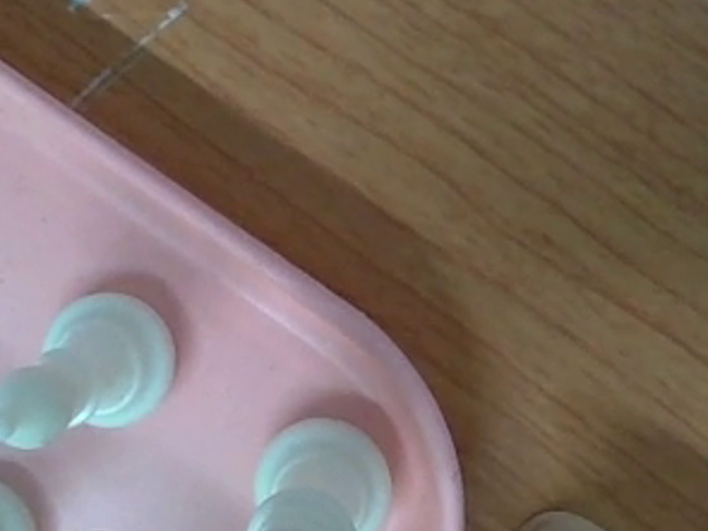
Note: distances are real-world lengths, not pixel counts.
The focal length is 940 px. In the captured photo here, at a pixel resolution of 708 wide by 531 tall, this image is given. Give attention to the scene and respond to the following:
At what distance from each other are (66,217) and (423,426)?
6.1cm

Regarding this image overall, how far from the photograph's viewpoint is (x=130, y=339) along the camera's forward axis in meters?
0.133

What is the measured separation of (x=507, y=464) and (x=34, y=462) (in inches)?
2.84

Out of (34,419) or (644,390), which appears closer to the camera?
(34,419)

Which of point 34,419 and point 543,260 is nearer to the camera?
point 34,419

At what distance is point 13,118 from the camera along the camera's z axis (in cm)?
13.5

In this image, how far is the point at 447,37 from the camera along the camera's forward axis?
13.1 centimetres

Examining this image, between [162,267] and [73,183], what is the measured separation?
18mm

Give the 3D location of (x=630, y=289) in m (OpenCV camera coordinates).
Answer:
(0.038, 0.003, 0.132)

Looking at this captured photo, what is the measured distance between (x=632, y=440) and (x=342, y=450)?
0.041 metres

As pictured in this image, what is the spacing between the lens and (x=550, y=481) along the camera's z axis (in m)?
0.138

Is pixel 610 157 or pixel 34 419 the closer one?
pixel 34 419

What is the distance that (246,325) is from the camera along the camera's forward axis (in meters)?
0.136

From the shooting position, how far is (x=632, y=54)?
12.8 centimetres

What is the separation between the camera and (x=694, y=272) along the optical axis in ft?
0.430

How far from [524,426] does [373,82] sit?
54 mm

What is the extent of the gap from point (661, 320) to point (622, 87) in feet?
0.106

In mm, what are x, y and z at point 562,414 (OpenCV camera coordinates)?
(30, 21, 136)

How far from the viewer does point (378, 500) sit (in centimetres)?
13.4

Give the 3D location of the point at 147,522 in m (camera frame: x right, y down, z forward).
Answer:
(-0.032, 0.039, 0.143)

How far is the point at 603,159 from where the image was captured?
13.1 cm
